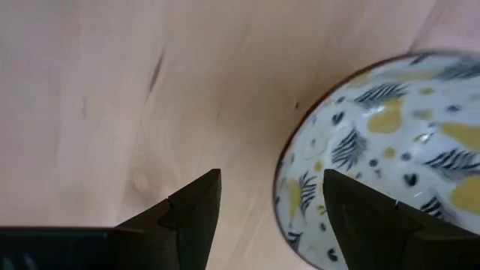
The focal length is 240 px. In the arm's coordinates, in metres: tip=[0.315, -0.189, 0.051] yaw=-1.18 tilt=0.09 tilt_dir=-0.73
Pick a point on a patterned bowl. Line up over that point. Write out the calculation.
Patterned bowl: pixel (388, 130)
Where the gripper would land: (250, 142)
Error right in the picture ≈ 0.086 m
Error up in the picture ≈ 0.009 m
Picture right, in the arm's axes = (cos(yaw), sin(yaw)) = (cos(-1.18), sin(-1.18)) = (0.381, -0.925)
Picture up, in the arm's axes = (-sin(yaw), cos(yaw)) = (0.925, 0.381)
Move = error right × picture right + error up × picture up = 0.086 × (0.381, -0.925) + 0.009 × (0.925, 0.381) = (0.041, -0.076) m
New position = tip + move = (0.315, -0.189) + (0.041, -0.076) = (0.356, -0.265) m
Distance to move = √(0.041² + (-0.076)²) = 0.086 m
Lined up to begin with (within 0.02 m)? 0.086 ≥ 0.02, so no
